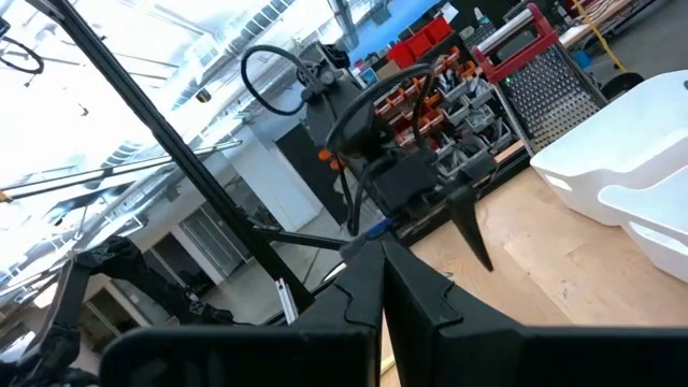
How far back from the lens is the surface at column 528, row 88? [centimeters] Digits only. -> 57.4
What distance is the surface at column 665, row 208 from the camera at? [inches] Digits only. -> 11.3
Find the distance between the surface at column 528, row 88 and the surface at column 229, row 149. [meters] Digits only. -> 4.793
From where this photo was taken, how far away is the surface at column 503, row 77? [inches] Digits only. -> 22.7
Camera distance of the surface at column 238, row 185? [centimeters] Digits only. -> 492.3
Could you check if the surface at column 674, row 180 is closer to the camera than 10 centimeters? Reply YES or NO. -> NO
